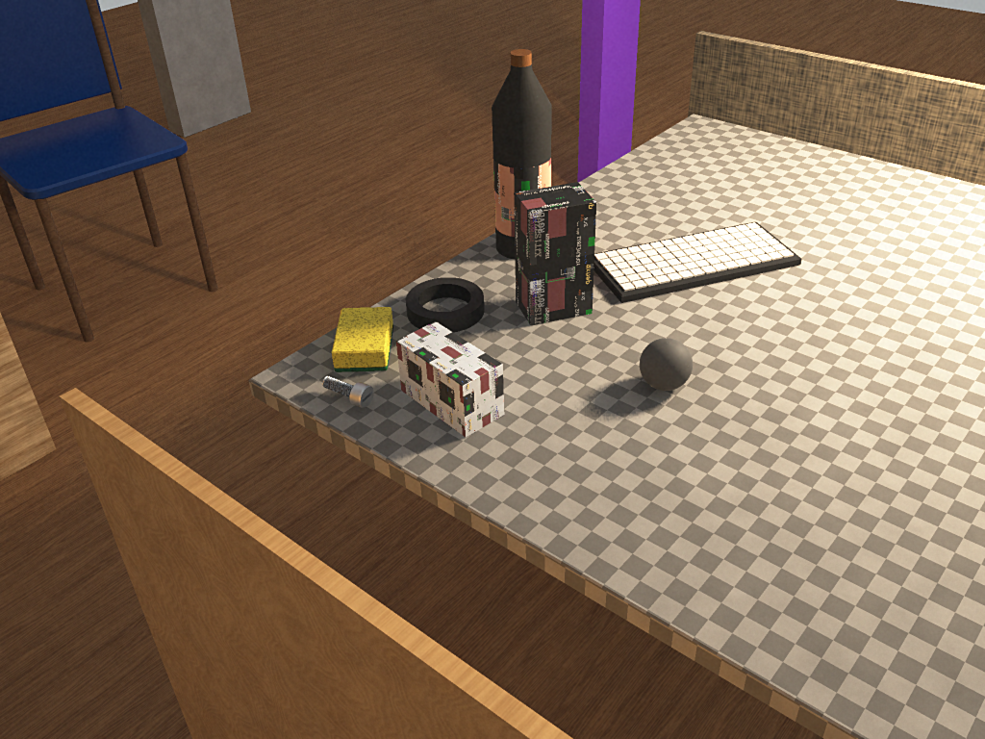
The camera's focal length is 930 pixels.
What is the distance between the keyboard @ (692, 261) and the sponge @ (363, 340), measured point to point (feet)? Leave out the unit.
1.7

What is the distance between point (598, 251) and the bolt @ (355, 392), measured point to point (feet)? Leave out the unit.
1.7

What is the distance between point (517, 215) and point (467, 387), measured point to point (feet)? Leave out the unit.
1.0

